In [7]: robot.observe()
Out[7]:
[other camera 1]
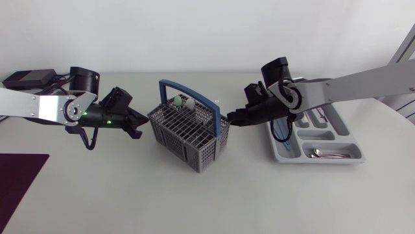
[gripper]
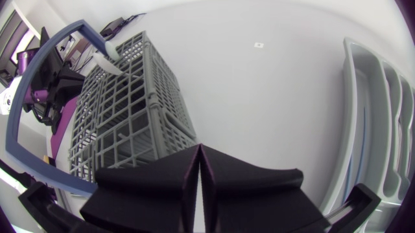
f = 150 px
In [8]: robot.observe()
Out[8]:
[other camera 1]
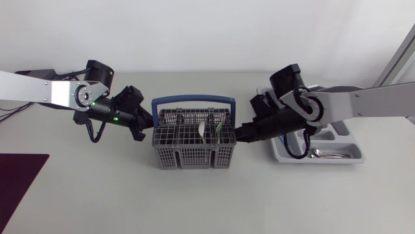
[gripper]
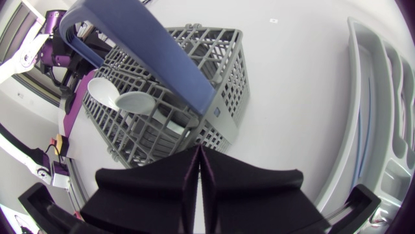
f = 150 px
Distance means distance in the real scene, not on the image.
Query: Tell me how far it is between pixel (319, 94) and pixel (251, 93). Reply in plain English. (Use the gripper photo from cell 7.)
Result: Pixel (251, 93) lies at a distance from pixel (319, 94) of about 11.5 centimeters.
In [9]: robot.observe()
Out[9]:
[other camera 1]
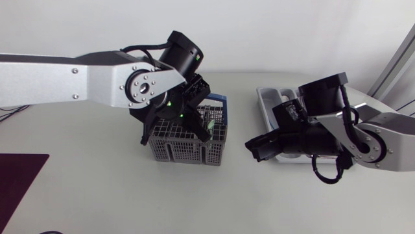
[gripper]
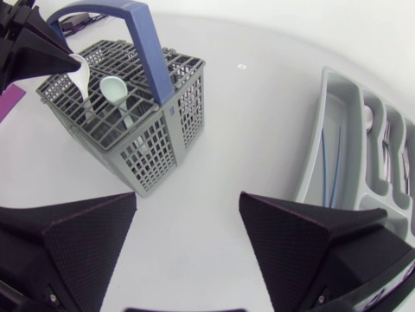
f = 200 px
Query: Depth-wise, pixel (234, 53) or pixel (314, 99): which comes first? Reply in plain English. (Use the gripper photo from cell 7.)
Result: When pixel (234, 53) and pixel (314, 99) are compared by distance to the camera, the closer is pixel (314, 99).
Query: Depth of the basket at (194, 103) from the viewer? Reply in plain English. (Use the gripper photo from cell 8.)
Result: The z-distance from the camera to the basket at (194, 103) is 9.7 centimeters.
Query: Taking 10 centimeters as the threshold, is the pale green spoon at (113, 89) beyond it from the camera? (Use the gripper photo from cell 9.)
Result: yes
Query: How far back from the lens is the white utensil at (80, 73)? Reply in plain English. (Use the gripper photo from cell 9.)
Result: The photo places the white utensil at (80, 73) at a depth of 15.6 centimeters.
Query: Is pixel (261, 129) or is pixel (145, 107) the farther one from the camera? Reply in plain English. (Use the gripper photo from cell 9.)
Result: Depth comparison of pixel (261, 129) and pixel (145, 107): the farther is pixel (261, 129).
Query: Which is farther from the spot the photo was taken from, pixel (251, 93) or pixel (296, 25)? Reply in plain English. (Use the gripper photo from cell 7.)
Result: Depth comparison of pixel (251, 93) and pixel (296, 25): the farther is pixel (296, 25).
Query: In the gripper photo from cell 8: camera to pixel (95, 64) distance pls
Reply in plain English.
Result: Pixel (95, 64) sits 17.4 centimeters from the camera.
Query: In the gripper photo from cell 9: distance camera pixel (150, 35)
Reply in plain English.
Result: Pixel (150, 35) sits 11.4 centimeters from the camera.
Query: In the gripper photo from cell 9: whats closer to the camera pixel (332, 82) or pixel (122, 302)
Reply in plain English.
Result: Between pixel (332, 82) and pixel (122, 302), the one closer to the camera is pixel (122, 302).
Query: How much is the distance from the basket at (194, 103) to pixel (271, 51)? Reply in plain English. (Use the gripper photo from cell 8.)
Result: The basket at (194, 103) and pixel (271, 51) sit about 21.2 centimeters from each other.
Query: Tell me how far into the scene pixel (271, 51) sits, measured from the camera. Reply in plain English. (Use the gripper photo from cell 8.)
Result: Seen from the camera, pixel (271, 51) lies at a depth of 23.0 centimeters.
